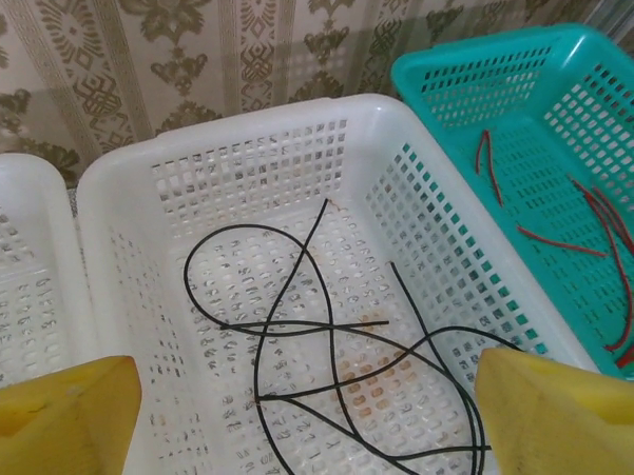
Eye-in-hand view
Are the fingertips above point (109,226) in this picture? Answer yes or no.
No
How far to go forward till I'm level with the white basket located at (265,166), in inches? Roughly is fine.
11 in
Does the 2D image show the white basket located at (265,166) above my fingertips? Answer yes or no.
Yes
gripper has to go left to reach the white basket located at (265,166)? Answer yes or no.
Yes
